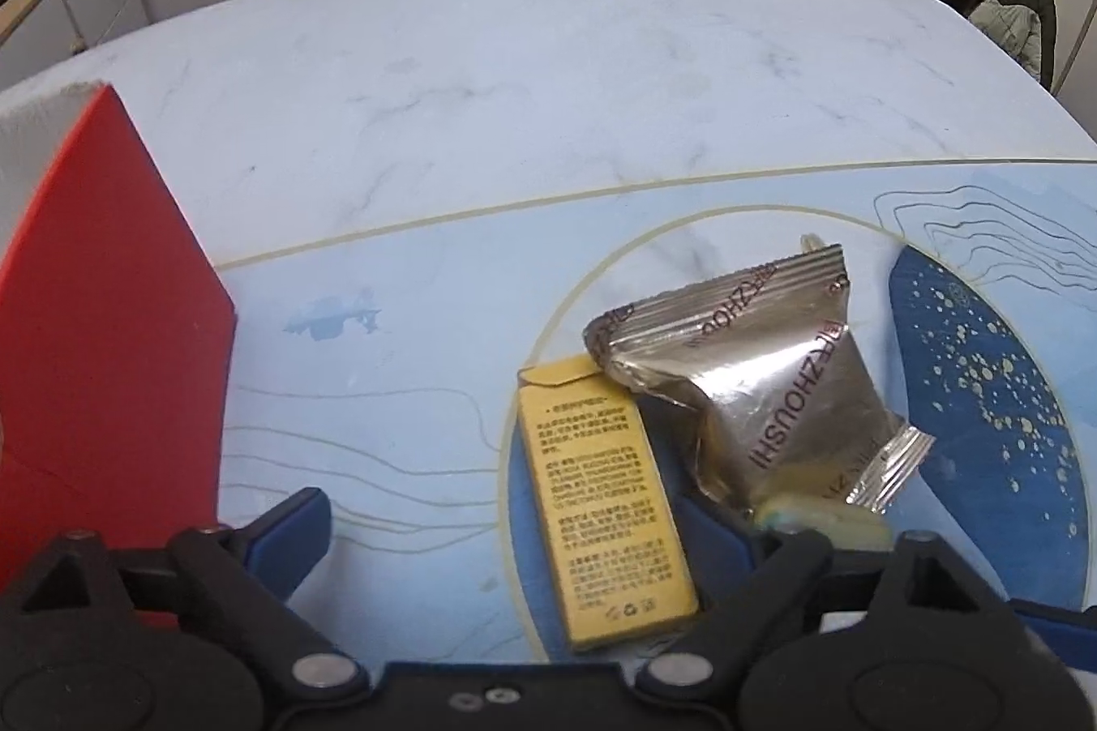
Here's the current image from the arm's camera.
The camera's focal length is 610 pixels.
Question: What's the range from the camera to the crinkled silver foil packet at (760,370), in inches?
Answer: Estimated at 5.7in.

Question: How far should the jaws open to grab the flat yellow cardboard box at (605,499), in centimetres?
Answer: Roughly 3.0cm.

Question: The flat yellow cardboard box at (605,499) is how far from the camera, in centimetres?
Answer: Its depth is about 14.0cm.

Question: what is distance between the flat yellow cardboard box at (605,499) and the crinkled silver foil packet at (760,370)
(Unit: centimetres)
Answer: Roughly 5.1cm in a straight line.

